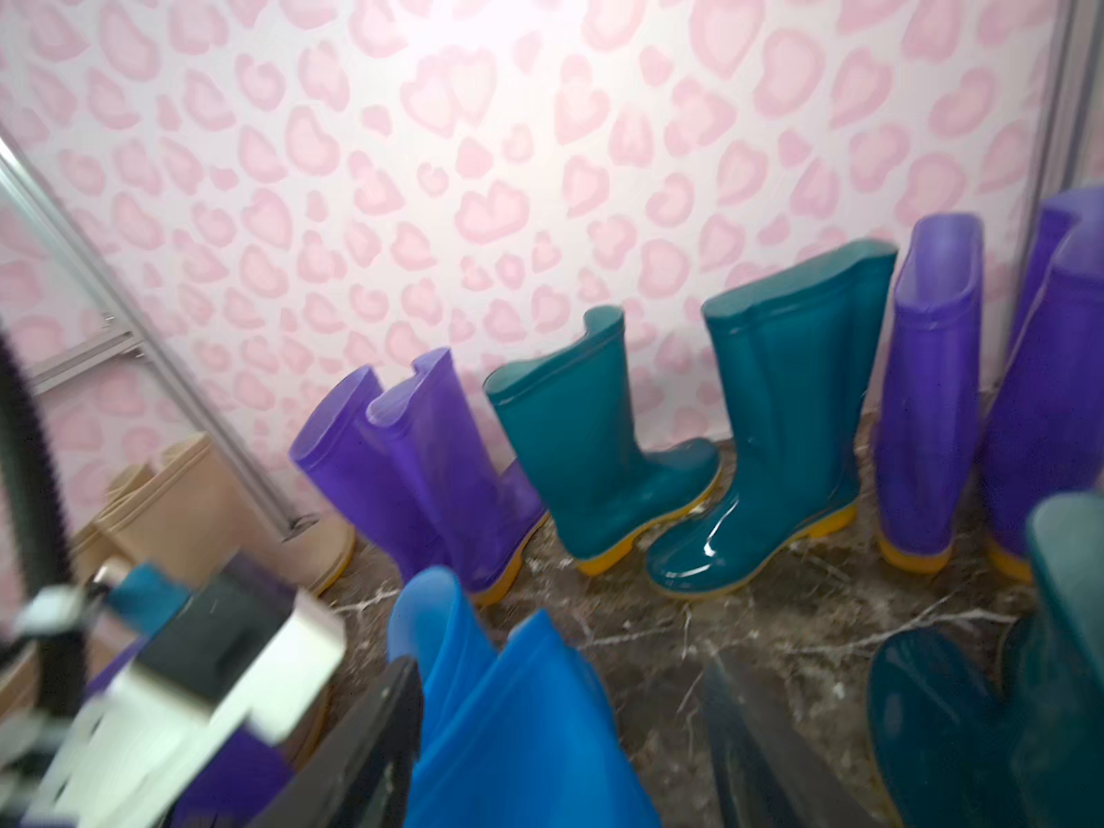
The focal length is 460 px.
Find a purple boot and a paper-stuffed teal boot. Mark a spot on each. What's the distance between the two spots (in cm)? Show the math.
Purple boot: pixel (390, 450), depth ~ 43.9 cm
Paper-stuffed teal boot: pixel (795, 326), depth ~ 37.1 cm
Gap in the image plane ~ 36.2 cm
Depth gap = 43.9 - 37.1 = 6.8 cm
Total distance = sqrt(gap in the image plane**2 + depth gap**2) = sqrt(36.2**2 + 6.8**2) = 36.8 cm
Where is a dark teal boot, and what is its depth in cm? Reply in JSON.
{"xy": [993, 769], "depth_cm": 26.5}
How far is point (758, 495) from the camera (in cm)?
45.8
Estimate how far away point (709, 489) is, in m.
0.602
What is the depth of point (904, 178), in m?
0.523
